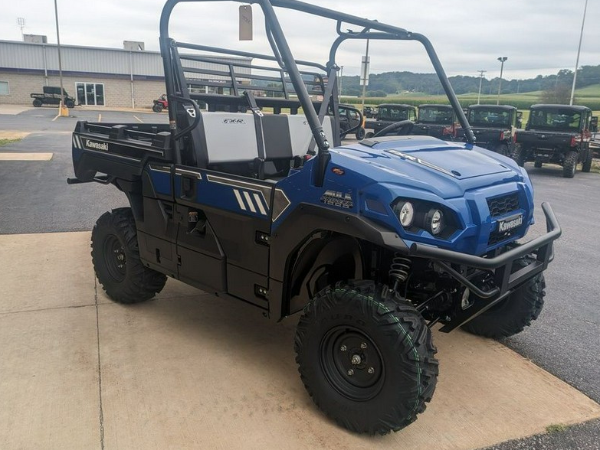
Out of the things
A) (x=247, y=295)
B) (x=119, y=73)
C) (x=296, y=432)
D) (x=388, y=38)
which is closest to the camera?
(x=296, y=432)

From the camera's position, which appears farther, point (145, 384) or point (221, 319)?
point (221, 319)

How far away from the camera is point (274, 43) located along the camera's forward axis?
8.91ft

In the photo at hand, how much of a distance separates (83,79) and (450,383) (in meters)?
39.9

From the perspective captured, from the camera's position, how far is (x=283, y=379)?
314 centimetres

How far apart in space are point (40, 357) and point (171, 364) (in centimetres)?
84

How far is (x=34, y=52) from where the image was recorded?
123 feet

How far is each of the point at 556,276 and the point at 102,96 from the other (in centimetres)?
3845

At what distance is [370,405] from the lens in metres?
2.57

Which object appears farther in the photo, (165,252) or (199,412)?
(165,252)

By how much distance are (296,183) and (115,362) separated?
67.0 inches

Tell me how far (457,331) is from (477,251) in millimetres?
1555

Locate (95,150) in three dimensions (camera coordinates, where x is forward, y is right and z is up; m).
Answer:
(4.15, -1.64, 0.60)

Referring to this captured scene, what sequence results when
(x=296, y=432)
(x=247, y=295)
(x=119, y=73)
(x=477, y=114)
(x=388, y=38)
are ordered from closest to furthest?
(x=296, y=432)
(x=247, y=295)
(x=388, y=38)
(x=477, y=114)
(x=119, y=73)

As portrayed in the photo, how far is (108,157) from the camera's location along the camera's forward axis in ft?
13.1

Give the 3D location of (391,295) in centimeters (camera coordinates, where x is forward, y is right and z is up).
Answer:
(249, 45, -35)

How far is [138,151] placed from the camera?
3.72 meters

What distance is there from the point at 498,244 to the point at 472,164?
1.58ft

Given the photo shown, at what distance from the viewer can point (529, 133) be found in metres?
14.0

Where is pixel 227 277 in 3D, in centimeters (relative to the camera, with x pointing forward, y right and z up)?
(325, -45, -33)

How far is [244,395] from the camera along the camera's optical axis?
297 centimetres

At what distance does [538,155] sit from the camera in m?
14.3

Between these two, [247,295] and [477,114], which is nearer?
[247,295]
